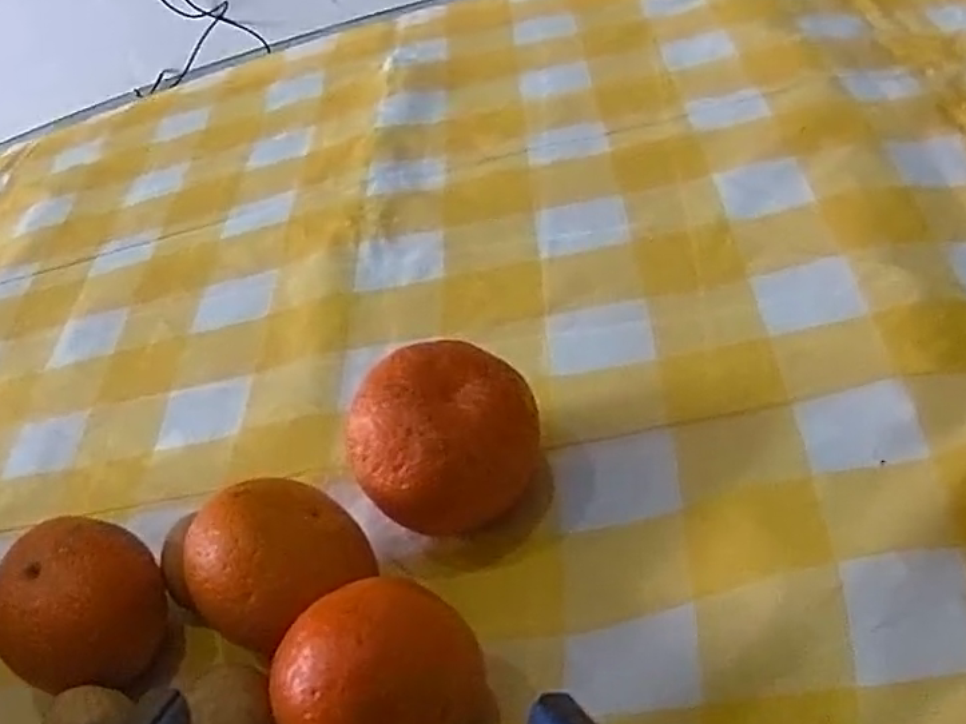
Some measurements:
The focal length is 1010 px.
Does the orange near (444,424) surpass 60 millimeters in width?
[1] No [2] Yes

[1]

I want to know how far the orange near (444,424) is from the camera.
[1] 114 millimeters [2] 58 millimeters [3] 226 millimeters

[3]

